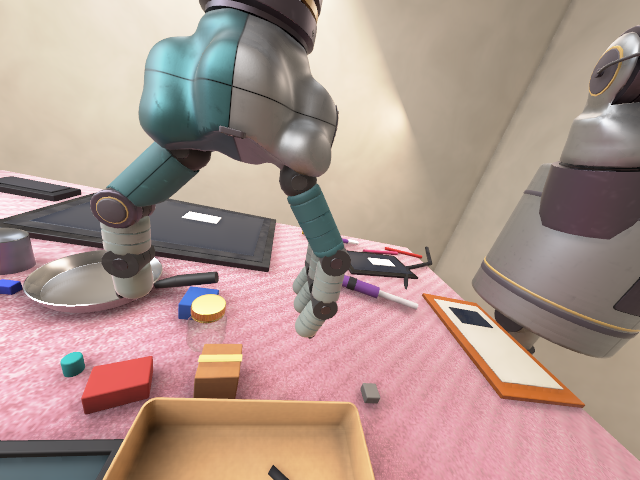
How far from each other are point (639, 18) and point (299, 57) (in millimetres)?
2189

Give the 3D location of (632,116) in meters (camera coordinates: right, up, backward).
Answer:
(0.586, 0.232, -0.423)

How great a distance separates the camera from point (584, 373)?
3.708ft

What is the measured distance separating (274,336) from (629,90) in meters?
0.780

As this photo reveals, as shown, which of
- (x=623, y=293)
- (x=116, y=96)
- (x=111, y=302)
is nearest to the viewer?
(x=111, y=302)

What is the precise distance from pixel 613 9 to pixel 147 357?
8.396ft

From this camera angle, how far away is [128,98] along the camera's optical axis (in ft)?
4.580

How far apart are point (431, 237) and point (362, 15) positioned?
1710 mm

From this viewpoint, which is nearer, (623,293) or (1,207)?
(623,293)

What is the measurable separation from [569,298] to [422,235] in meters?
1.591

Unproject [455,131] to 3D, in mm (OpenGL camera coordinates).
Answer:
(1038, 831, -1730)

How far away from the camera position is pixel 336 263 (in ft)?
0.678

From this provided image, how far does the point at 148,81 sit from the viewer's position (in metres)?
0.154

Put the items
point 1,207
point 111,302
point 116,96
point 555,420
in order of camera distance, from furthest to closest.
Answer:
1. point 116,96
2. point 1,207
3. point 555,420
4. point 111,302

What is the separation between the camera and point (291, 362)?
354mm

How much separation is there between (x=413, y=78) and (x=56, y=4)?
2074 mm

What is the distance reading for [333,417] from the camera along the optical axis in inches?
10.65

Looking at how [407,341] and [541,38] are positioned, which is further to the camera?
[541,38]

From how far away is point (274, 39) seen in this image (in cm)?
14.5

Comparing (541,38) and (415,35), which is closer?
(415,35)

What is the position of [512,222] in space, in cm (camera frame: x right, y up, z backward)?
(56.5, 5.1, -66.2)

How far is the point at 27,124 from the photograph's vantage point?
138.4 centimetres

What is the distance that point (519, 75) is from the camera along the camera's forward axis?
1.627 metres
